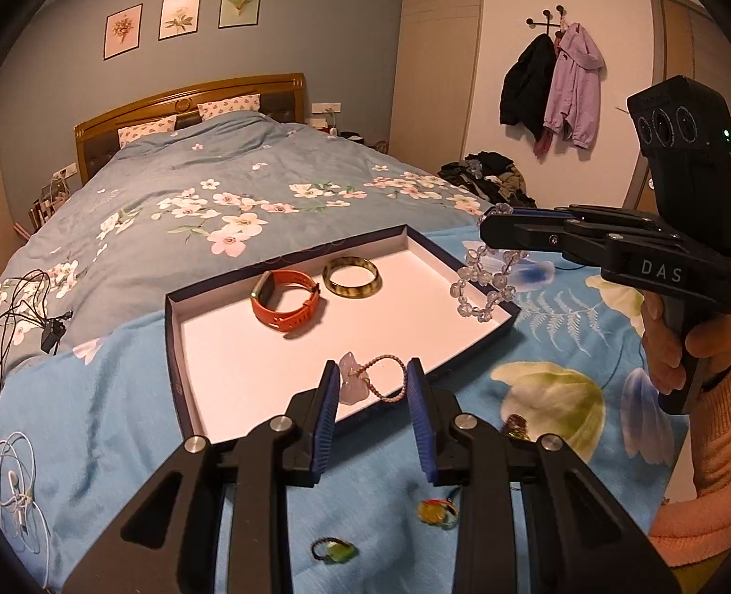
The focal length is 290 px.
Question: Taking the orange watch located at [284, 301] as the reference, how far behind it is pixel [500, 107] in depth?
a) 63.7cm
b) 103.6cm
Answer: b) 103.6cm

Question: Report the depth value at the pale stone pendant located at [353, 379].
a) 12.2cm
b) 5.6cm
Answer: a) 12.2cm

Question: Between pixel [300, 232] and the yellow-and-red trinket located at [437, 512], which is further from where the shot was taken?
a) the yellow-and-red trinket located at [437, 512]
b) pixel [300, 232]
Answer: b) pixel [300, 232]

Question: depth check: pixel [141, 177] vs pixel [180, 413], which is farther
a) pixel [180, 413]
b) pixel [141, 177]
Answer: b) pixel [141, 177]

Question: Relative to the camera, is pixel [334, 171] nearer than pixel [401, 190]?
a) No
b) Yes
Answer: a) No

